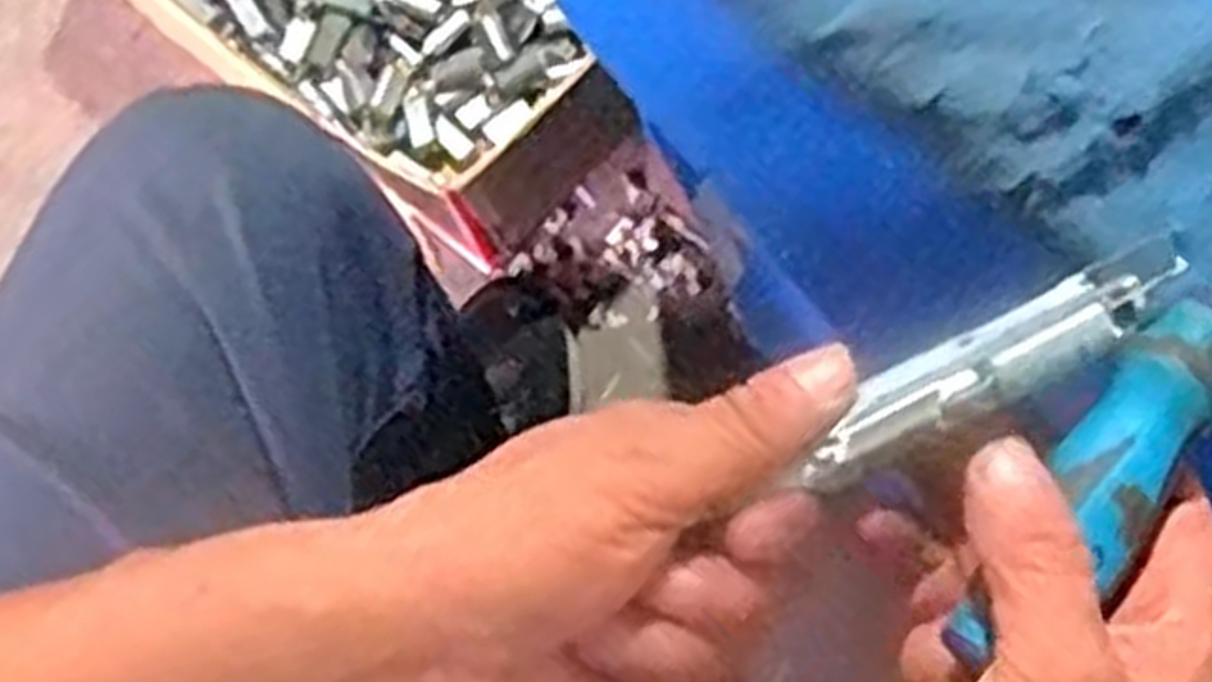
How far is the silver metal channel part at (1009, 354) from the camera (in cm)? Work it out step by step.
Endpoints: (795, 467), (1183, 273)
Physical span ≈ 10.6 cm
Span in the image = √((1183 - 795)² + (467 - 273)²) = 434 px
Focal length ≈ 1500 px
Depth = focal length × physical span / span in the image = 1500 × 10.6 / 434 = 36.6 cm
